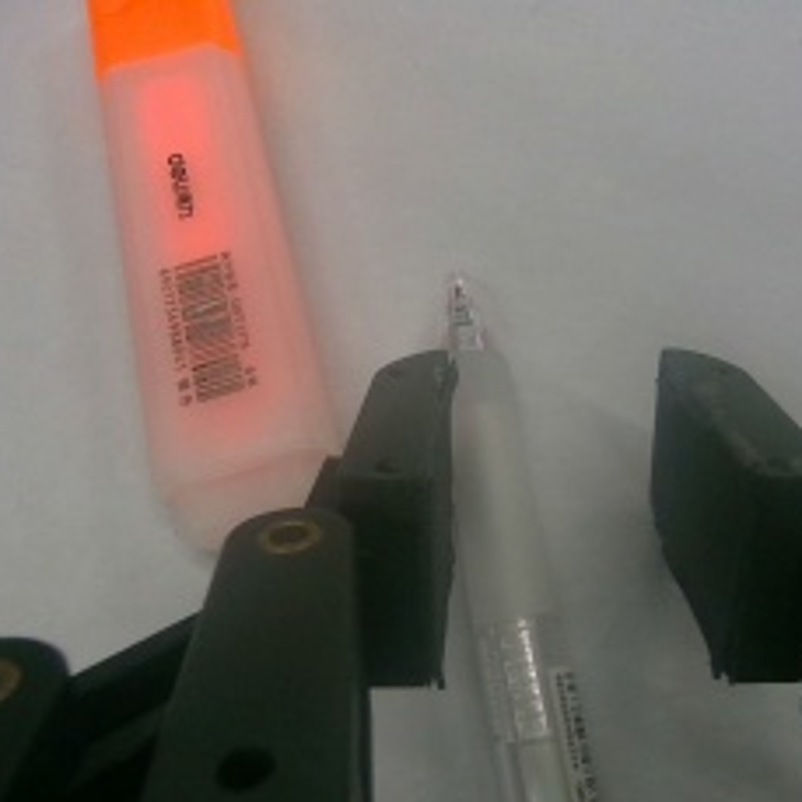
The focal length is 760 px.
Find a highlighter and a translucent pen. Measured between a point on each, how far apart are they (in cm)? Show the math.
Highlighter: pixel (239, 429), depth ≈ 10.1 cm
Translucent pen: pixel (544, 765), depth ≈ 9.7 cm
Gap in the image plane ≈ 5.9 cm
Depth gap = 10.1 - 9.7 = 0.4 cm
Total distance = √(gap in the image plane² + depth gap²) = √(5.9² + 0.4²) = 5.9 cm
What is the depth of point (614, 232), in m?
0.130
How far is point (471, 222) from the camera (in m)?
0.131
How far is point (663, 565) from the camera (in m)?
0.108
